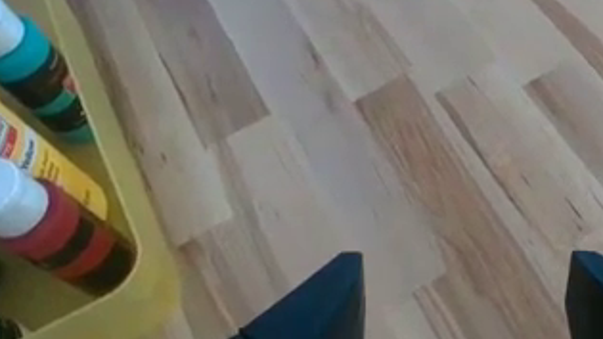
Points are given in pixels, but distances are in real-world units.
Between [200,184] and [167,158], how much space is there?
0.094ft

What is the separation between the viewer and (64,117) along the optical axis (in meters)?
0.368

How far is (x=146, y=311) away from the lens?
0.303 metres

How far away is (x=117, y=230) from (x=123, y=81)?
0.120m

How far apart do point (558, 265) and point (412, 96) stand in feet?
0.423

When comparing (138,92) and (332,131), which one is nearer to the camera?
(332,131)

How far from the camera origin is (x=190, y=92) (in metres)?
0.398

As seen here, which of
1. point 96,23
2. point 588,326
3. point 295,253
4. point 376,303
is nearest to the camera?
point 588,326

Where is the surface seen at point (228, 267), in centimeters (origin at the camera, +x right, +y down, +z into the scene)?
(-3.6, 5.1, 33.8)

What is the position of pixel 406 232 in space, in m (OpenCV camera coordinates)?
(0.056, 0.033, 0.323)

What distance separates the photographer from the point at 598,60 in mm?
343

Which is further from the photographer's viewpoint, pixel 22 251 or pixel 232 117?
pixel 232 117

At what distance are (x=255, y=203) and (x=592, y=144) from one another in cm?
18.9

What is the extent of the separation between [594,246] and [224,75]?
9.48 inches

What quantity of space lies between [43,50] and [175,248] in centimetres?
12.0

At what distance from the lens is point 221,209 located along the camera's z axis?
0.355m

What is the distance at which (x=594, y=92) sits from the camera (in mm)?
334

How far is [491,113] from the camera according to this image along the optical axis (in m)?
0.343

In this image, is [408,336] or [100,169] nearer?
[408,336]

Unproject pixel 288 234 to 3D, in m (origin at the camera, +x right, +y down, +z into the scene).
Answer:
(-0.006, 0.035, 0.338)

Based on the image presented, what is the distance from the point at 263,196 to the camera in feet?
1.158

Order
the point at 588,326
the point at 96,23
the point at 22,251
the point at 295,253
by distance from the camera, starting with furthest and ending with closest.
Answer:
the point at 96,23 > the point at 295,253 > the point at 22,251 > the point at 588,326

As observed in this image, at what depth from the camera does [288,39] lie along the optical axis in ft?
1.317
